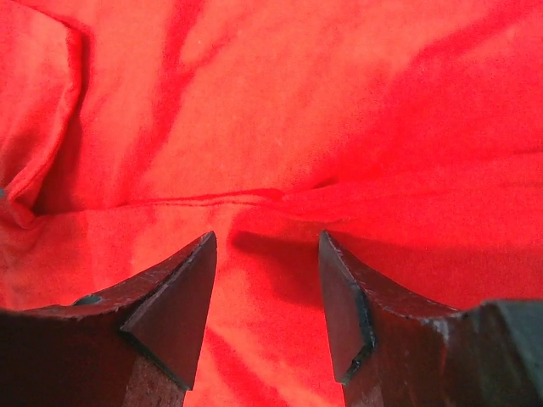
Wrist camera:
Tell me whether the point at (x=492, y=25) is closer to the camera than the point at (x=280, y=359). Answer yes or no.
yes
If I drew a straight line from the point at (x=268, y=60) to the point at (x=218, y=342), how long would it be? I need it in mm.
139 mm
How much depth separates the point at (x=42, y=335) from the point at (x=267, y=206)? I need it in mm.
104 mm
